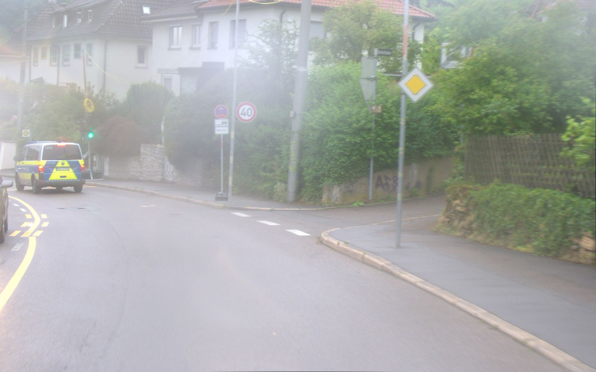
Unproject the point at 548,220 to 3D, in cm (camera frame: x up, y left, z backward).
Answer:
(-59, -385, -1624)

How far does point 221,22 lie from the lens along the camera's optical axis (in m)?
54.6

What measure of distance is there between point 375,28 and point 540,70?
2424 centimetres

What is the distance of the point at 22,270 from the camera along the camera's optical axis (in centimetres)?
1424

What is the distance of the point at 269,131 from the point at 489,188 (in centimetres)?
1754

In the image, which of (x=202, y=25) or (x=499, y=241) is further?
(x=202, y=25)

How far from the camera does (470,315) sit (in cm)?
1063

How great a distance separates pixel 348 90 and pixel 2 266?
16784mm

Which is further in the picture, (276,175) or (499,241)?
(276,175)

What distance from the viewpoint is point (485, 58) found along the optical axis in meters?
22.9

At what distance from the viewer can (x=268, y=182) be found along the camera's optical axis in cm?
3543

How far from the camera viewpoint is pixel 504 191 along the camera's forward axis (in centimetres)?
1824

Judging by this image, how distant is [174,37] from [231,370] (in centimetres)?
5346

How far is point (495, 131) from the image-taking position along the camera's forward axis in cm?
2025

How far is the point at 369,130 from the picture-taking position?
29379mm

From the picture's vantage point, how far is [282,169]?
35103 mm

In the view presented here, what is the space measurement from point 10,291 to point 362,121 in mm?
18170

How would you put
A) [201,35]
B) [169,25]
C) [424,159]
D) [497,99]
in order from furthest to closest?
1. [169,25]
2. [201,35]
3. [424,159]
4. [497,99]

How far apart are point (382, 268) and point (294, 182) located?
18116 millimetres

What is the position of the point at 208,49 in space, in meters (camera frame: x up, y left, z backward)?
(6.96, 4.61, -55.96)

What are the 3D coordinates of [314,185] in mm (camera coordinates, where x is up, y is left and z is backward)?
(-107, -558, -31498)

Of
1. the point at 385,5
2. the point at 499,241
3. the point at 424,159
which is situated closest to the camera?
the point at 499,241
